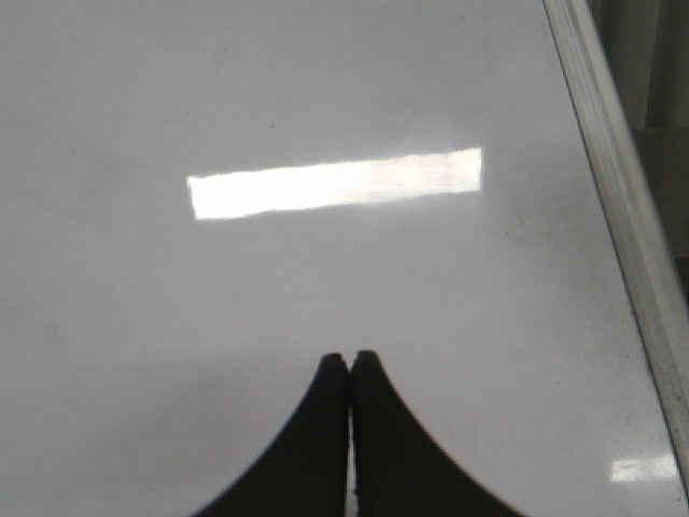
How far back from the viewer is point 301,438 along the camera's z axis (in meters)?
0.079

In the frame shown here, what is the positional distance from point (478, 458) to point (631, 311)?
0.079 meters

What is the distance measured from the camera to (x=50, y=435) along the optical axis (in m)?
0.174

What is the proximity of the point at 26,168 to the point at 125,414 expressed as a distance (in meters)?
0.104

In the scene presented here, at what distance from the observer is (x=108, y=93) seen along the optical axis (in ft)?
0.721

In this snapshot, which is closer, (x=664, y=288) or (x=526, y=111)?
(x=664, y=288)

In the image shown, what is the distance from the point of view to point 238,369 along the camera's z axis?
0.184 metres

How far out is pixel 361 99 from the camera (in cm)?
22.5

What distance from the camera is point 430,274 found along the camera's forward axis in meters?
0.199

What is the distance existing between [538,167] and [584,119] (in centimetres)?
3.1

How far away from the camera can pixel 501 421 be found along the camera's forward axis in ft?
0.591

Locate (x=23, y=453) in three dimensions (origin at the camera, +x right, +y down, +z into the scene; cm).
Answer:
(-10.5, 6.7, 17.2)

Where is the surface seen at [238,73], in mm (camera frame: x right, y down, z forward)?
(-47, -74, 226)

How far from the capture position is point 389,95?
0.741 feet

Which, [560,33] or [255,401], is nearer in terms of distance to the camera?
[255,401]

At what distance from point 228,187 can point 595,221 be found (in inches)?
5.71

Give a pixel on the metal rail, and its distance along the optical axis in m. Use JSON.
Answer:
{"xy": [623, 204], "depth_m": 0.210}
